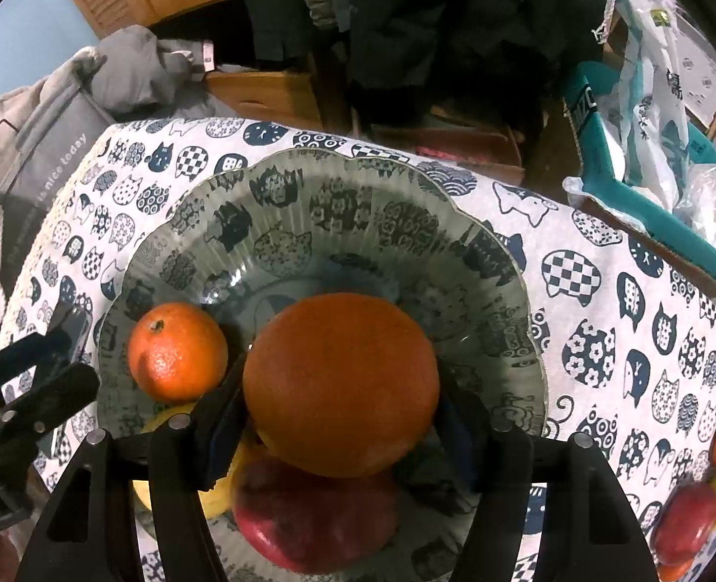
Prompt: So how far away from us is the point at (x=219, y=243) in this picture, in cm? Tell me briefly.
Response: About 20.4 cm.

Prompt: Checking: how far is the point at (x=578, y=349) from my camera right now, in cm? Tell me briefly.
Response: Depth: 13.0 cm.

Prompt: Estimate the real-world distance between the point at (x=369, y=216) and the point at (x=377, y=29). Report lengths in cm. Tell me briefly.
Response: That's roughly 24.1 cm.

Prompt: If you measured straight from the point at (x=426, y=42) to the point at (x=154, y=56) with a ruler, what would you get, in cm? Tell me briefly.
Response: About 54.0 cm, straight-line.

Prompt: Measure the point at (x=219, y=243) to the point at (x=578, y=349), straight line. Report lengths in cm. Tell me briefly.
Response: approx 24.1 cm

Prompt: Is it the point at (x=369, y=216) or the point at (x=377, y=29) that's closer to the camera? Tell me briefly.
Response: Going with the point at (x=369, y=216).

